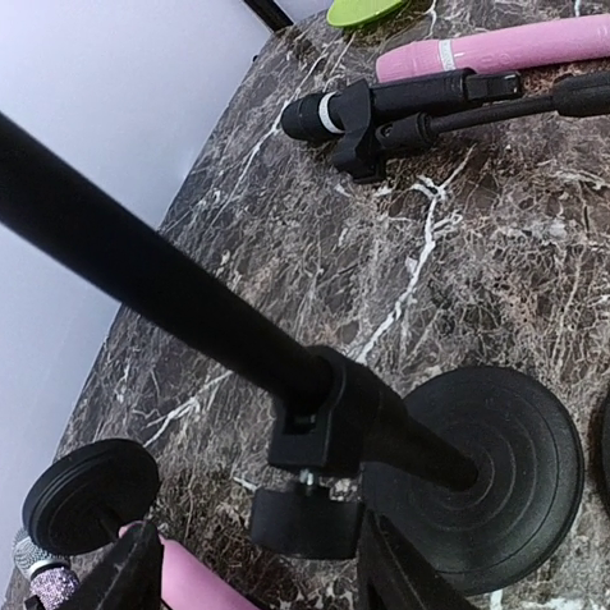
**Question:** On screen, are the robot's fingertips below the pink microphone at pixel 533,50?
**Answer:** yes

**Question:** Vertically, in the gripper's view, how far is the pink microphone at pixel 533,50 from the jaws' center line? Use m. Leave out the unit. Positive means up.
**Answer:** 0.164

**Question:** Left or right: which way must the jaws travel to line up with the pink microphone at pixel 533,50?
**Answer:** right

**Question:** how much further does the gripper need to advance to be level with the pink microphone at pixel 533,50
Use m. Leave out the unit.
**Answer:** 0.226

